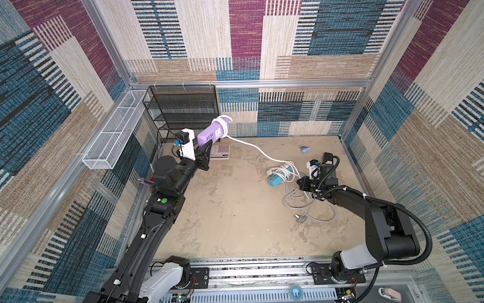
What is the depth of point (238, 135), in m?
1.26
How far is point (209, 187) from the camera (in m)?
1.01
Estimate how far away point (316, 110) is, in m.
1.13
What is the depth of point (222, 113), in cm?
112.9
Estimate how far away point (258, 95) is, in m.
1.04
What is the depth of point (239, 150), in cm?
117.1
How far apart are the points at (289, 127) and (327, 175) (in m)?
0.55
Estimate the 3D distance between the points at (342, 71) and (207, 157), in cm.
79.9
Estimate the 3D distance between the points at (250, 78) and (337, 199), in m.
0.68
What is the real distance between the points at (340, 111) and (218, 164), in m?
0.78
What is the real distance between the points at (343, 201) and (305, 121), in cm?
66.7
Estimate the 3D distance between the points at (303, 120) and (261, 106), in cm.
29.0
